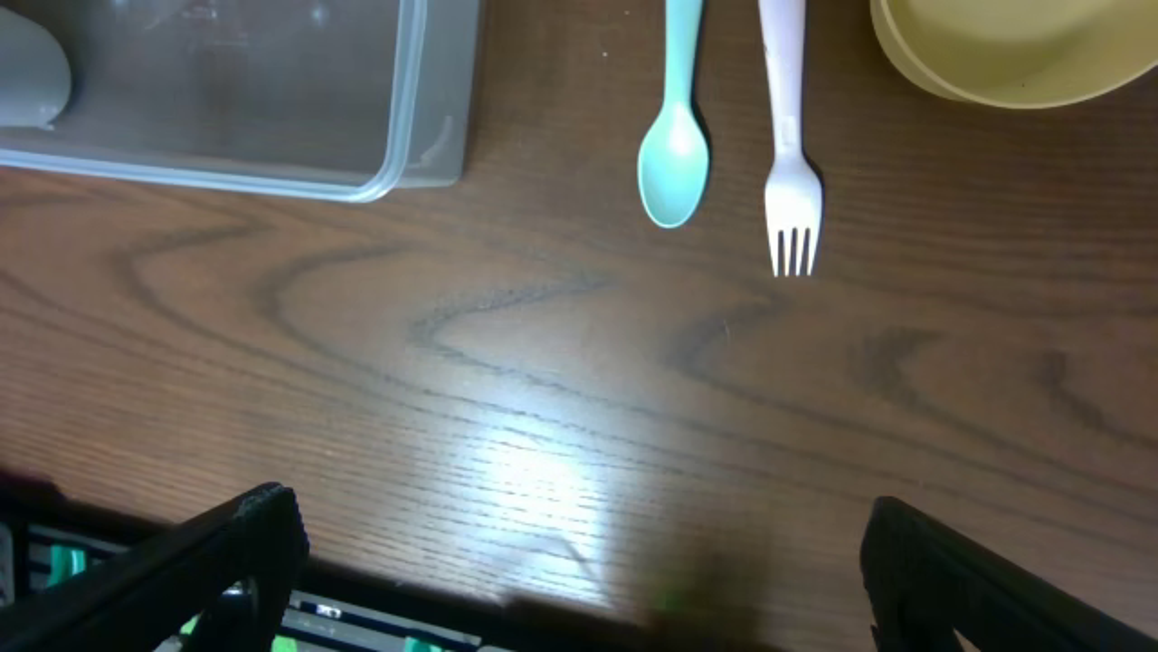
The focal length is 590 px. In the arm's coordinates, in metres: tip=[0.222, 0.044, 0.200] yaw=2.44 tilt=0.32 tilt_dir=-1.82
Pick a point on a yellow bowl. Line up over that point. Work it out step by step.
Yellow bowl: pixel (999, 53)
Going straight down, the gripper lands at: (635, 333)
Gap right in the picture: about 0.157 m
Gap up in the picture: about 0.130 m
Picture right, in the arm's axes = (cos(yaw), sin(yaw)) = (cos(2.44), sin(2.44)) = (-0.764, 0.645)
Picture up, in the arm's axes = (-sin(yaw), cos(yaw)) = (-0.645, -0.764)
Move = gap right * picture right + gap up * picture up = 0.157 * (-0.764, 0.645) + 0.130 * (-0.645, -0.764) = (-0.204, 0.002) m
Goal = tip + move = (0.222, 0.044) + (-0.204, 0.002) = (0.018, 0.046) m
Distance to move = sqrt((-0.204)^2 + 0.002^2) = 0.204 m
Already lined up (within 0.02 m)? 0.204 >= 0.02, so no
